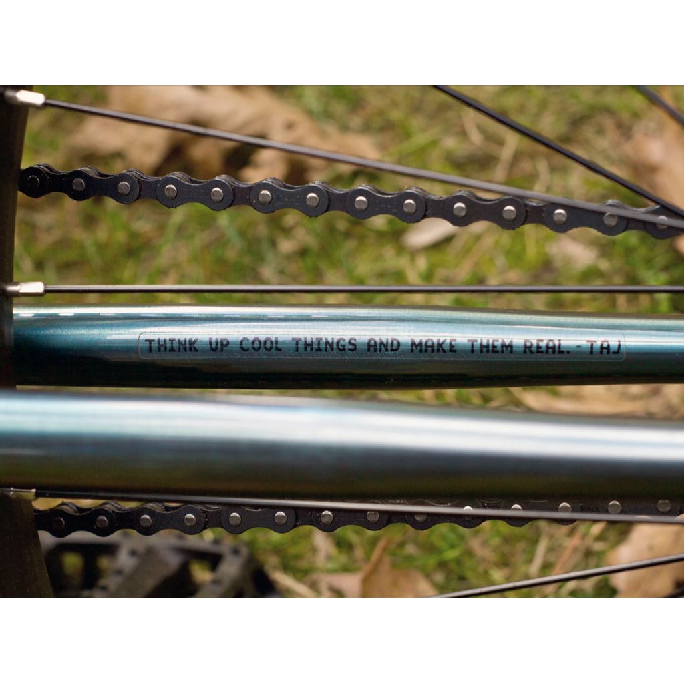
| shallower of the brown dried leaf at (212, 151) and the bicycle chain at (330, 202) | the bicycle chain |
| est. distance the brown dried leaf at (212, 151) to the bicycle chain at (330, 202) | 5.8in |
